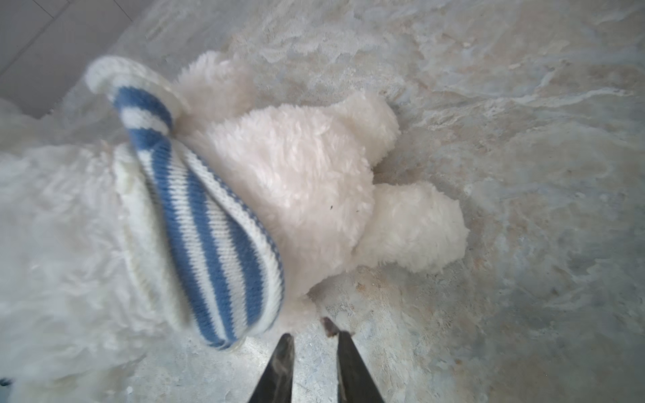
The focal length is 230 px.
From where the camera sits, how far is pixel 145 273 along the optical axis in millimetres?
86

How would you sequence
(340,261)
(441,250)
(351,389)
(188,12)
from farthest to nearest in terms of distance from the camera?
(188,12) → (441,250) → (340,261) → (351,389)

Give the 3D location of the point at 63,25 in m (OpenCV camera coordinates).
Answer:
(-0.442, -0.323, 0.408)

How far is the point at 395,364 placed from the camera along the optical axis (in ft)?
0.639

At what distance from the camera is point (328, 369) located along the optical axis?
0.671 ft

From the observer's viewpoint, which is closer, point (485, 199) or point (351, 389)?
point (351, 389)

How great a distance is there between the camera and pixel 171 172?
9.0cm

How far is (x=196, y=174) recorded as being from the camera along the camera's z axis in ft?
0.318

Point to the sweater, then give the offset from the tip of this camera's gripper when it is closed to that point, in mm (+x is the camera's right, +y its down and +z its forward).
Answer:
(216, 244), offset (-40, -39, 3)

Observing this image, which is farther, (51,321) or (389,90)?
(389,90)

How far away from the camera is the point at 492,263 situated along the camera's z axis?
198 millimetres

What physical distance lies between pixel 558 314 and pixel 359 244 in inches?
7.04

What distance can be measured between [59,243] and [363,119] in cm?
17.8

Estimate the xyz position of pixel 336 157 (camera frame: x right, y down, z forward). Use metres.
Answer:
(0.014, -0.031, 0.124)

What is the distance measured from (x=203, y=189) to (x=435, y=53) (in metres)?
0.303

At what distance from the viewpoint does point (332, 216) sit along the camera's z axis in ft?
0.409

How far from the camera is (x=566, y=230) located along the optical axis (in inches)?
7.59

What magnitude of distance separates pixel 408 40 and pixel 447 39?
0.143 ft
